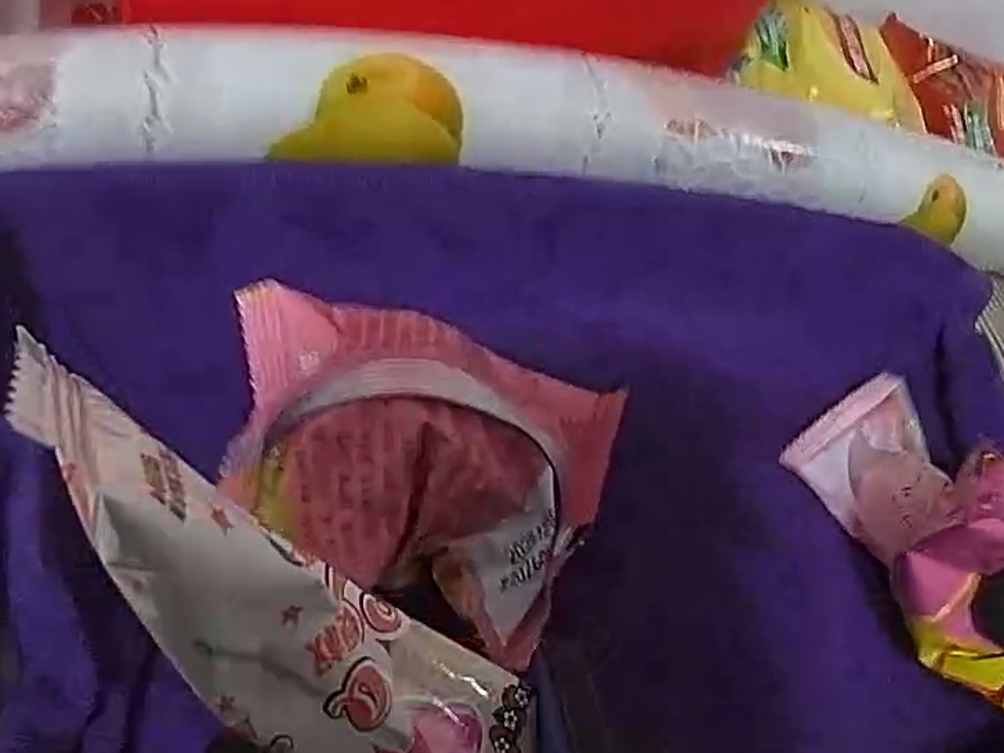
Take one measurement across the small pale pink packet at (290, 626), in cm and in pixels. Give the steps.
True span ≈ 2.3 cm
Edges: (223, 722), (332, 568)
Apparent span = √((332 - 223)² + (722 - 568)²) = 189 px
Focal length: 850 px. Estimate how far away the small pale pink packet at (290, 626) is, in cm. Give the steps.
Distance from the camera = focal length × true span / apparent span = 850 × 2.3 / 189 = 10.3 cm
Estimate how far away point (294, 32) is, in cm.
19.8
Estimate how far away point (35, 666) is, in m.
0.14
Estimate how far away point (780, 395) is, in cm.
26.3
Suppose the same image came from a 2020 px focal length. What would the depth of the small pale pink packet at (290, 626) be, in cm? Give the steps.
Distance from the camera = focal length × true span / apparent span = 2020 × 2.3 / 189 = 24.6 cm
